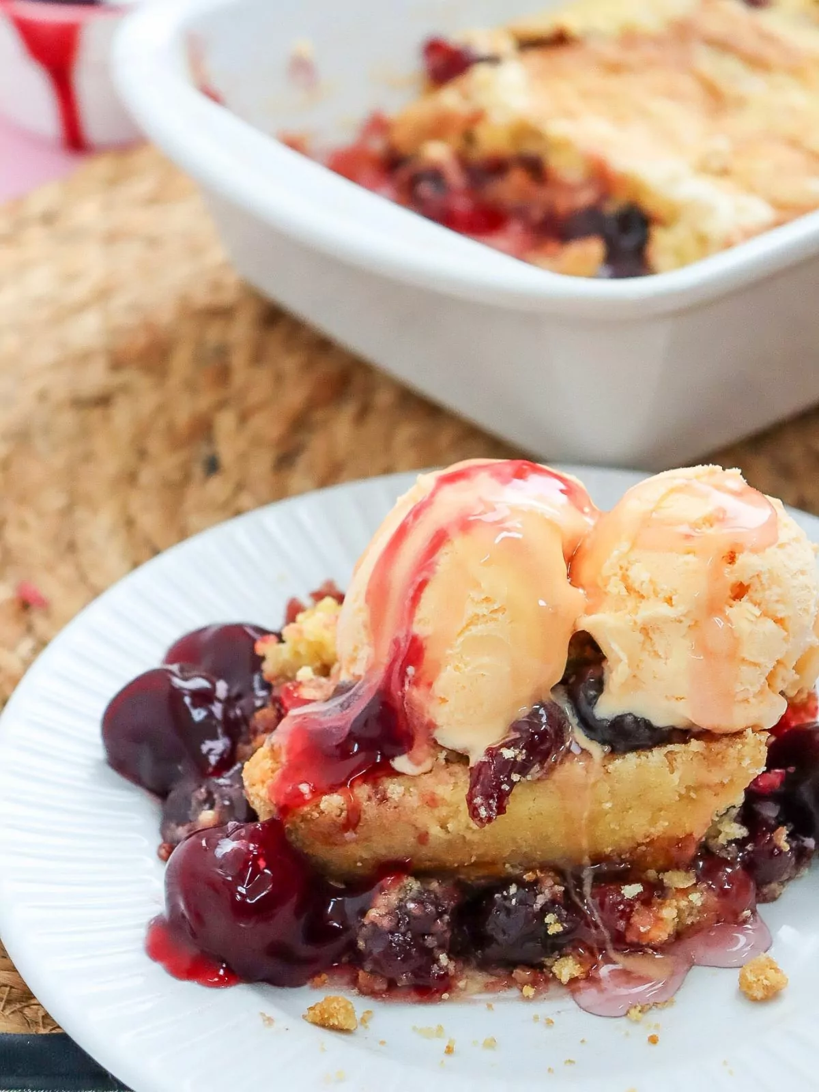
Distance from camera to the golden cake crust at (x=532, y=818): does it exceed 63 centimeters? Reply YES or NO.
NO

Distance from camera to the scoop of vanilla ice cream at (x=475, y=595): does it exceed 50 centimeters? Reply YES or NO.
NO

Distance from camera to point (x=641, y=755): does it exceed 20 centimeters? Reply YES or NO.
YES

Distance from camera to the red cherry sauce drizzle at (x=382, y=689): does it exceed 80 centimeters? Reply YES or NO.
NO

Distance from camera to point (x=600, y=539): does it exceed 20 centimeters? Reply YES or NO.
YES

